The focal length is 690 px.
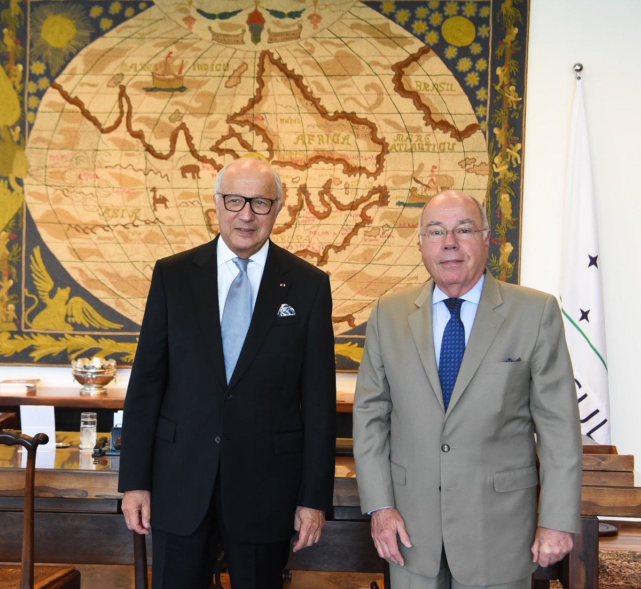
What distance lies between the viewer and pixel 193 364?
75.7 inches

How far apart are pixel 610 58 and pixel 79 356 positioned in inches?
138

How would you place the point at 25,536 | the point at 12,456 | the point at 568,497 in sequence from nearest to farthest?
the point at 568,497
the point at 25,536
the point at 12,456

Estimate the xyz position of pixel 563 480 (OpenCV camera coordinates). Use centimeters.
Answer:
(62, 48, 178)

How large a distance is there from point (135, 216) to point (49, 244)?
54 centimetres

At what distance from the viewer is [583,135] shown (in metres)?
3.83

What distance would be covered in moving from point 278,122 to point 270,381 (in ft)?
7.97

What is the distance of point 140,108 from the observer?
4047mm

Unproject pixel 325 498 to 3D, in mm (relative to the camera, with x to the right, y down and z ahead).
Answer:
(14, 565, 1926)

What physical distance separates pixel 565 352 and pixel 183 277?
3.53 ft

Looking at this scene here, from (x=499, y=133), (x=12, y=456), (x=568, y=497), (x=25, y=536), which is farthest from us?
(x=499, y=133)

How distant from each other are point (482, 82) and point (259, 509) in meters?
2.96

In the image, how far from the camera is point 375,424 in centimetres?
192

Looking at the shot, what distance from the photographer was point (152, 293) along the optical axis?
1992 millimetres

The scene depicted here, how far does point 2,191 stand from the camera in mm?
4098

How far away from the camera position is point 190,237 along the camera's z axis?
406 centimetres

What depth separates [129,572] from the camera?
3.68 m

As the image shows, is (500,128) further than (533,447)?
Yes

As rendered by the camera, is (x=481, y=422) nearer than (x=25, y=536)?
Yes

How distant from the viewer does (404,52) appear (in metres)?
3.98

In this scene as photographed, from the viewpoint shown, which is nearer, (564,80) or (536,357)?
(536,357)

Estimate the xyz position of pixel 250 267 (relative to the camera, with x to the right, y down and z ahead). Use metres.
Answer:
(-0.21, -0.08, 2.06)

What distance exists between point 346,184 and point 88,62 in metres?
1.68
